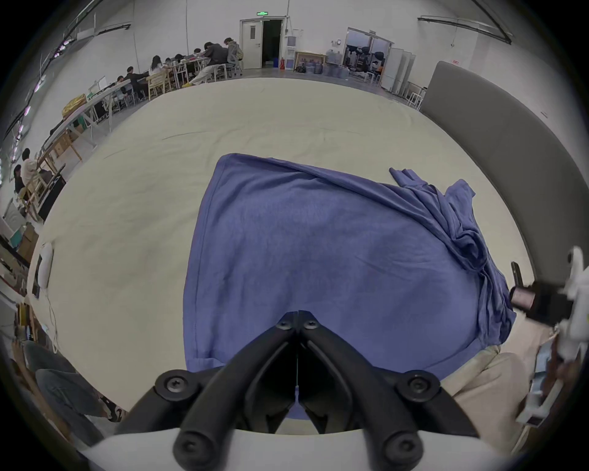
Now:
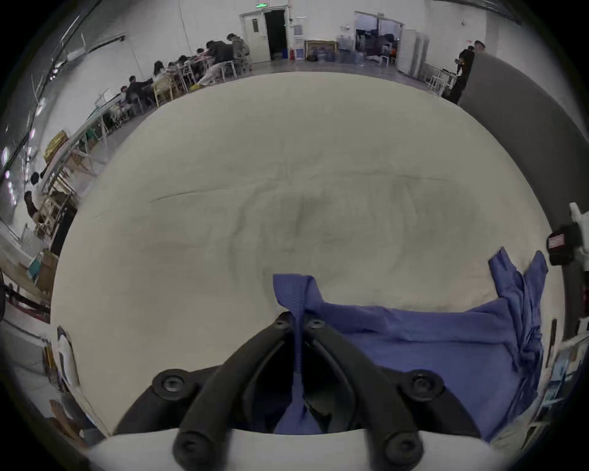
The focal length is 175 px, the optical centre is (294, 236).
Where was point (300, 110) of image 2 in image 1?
[269, 99]
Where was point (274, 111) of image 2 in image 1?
[251, 99]
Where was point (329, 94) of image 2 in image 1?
[294, 92]
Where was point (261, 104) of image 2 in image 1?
[243, 95]
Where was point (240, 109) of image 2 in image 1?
[227, 97]
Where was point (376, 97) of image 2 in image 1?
[331, 95]
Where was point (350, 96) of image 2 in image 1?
[310, 94]
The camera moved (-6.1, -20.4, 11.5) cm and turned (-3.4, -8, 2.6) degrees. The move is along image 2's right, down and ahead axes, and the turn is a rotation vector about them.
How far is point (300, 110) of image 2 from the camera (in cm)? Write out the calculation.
Match in image 1: (269, 99)
Lens distortion: too large to triangulate
Depth ≈ 37.3 cm
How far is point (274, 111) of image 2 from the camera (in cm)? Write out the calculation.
Match in image 1: (251, 99)
Lens distortion: too large to triangulate
Depth ≈ 37.5 cm
